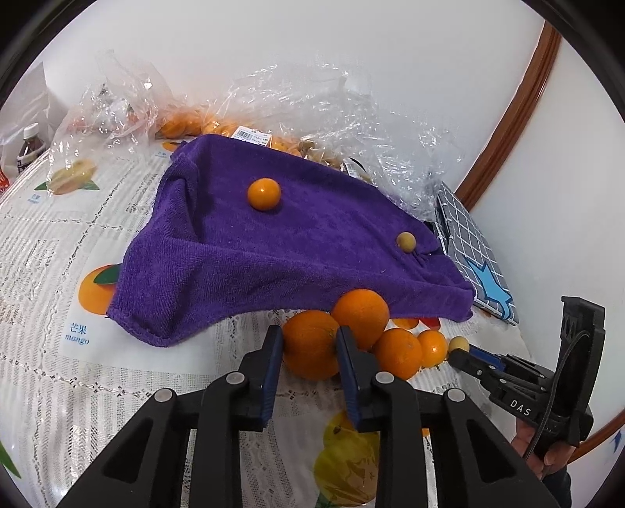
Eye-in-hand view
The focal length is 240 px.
farther from camera (the spot at pixel (450, 329) vs the spot at pixel (432, 247)):
spot at pixel (432, 247)
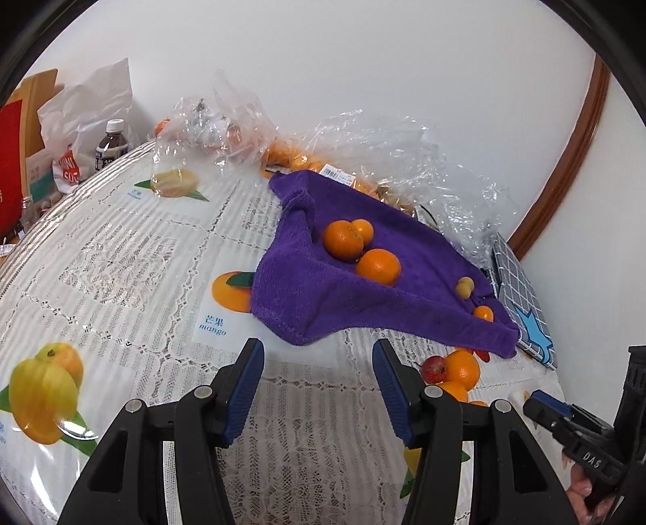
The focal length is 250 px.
farther from camera (the spot at pixel (270, 334) vs the spot at pixel (176, 345)):
spot at pixel (270, 334)
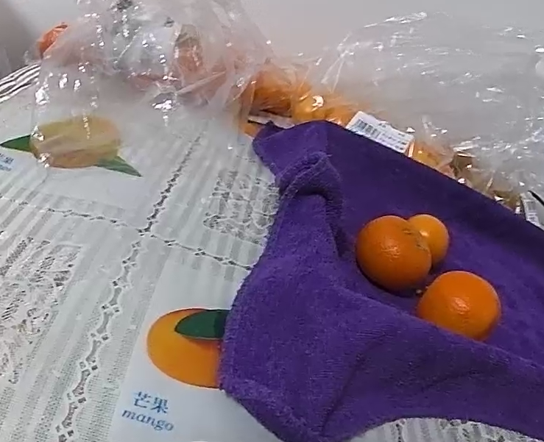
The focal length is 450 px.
farther from camera (the spot at pixel (40, 265) vs the spot at pixel (165, 71)):
spot at pixel (165, 71)
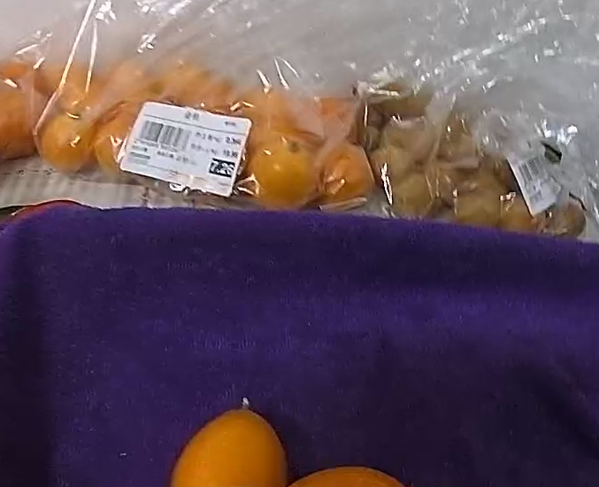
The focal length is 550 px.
farther from camera (the spot at pixel (549, 51) vs the spot at pixel (381, 414)):
spot at pixel (549, 51)
